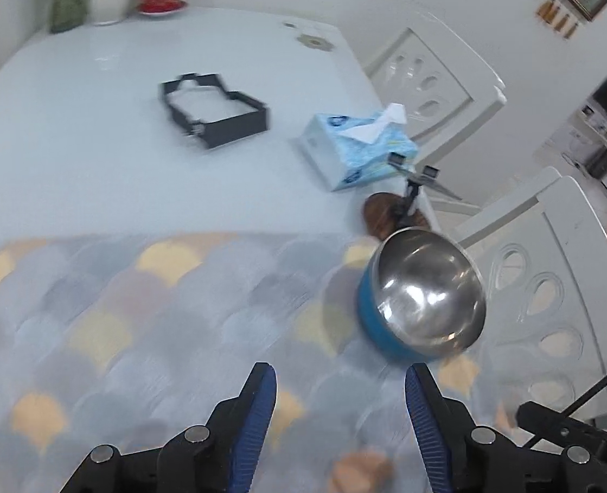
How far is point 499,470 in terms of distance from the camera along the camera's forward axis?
0.173 ft

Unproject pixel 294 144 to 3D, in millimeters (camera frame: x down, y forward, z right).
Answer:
(-132, 417, -13)

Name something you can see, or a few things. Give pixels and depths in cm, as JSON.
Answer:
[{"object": "fan-pattern mat", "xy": [69, 331], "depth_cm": 21.4}, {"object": "white chair", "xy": [558, 281], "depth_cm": 31.3}]

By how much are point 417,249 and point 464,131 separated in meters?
0.316

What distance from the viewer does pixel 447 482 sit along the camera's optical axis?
0.058 meters

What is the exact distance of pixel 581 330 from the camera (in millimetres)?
273

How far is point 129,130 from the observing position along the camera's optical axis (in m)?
0.359

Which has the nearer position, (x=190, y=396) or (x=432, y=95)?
(x=190, y=396)

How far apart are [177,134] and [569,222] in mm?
486

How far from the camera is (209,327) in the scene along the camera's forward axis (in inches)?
9.91

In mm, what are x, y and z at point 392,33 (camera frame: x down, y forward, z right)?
(-605, 771, 226)

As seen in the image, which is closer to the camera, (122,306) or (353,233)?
(122,306)

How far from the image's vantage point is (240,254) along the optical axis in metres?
0.292

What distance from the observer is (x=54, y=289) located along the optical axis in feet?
0.739

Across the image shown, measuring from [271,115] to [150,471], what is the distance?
17.53 inches

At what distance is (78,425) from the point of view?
17.9 cm

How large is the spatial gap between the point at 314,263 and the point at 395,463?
193 millimetres

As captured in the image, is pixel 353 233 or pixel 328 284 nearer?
pixel 328 284
